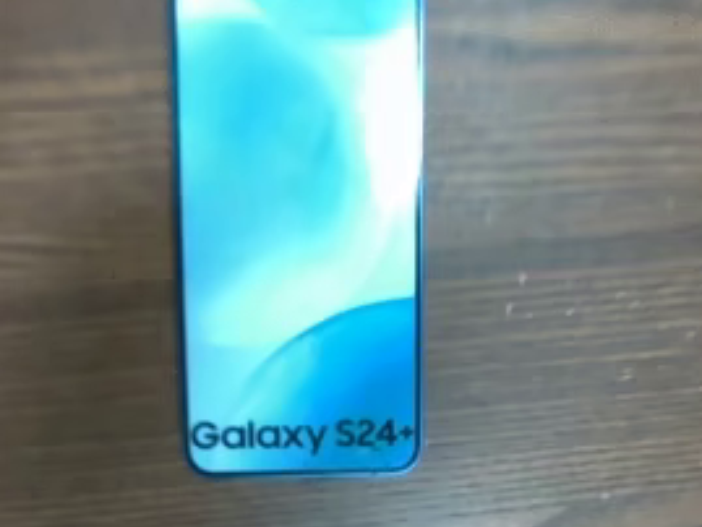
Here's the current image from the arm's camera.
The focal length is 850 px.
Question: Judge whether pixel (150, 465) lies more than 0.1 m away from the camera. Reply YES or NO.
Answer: YES

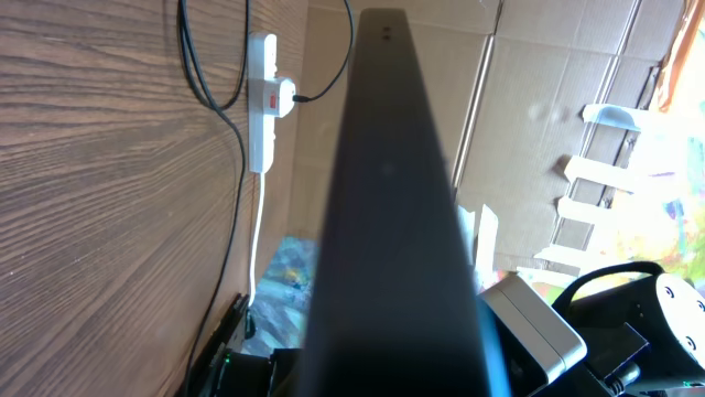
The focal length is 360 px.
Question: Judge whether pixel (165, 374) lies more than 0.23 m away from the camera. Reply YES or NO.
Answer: YES

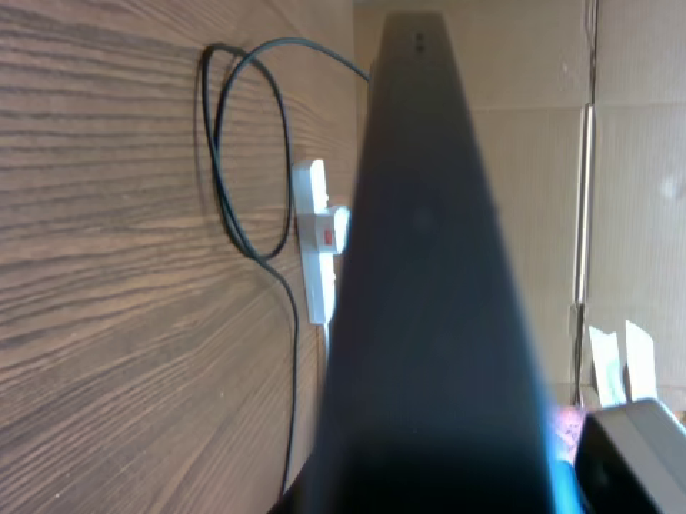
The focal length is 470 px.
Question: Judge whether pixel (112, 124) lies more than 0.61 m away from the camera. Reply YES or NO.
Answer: NO

